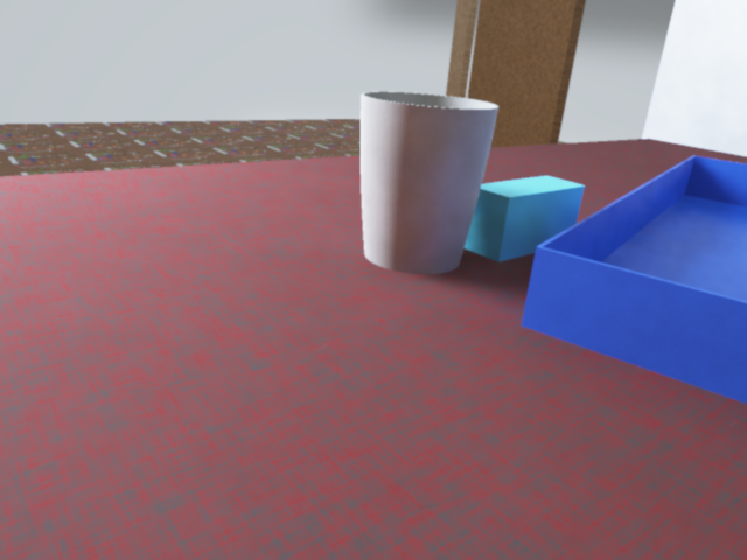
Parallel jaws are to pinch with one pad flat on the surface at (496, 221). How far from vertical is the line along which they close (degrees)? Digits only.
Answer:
90
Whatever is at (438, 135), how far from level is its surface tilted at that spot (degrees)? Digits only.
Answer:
87
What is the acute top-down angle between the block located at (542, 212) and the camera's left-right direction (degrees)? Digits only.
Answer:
40
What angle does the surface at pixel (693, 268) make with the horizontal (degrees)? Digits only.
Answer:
0
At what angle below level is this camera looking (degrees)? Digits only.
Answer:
22
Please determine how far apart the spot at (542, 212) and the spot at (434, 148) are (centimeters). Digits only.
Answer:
10
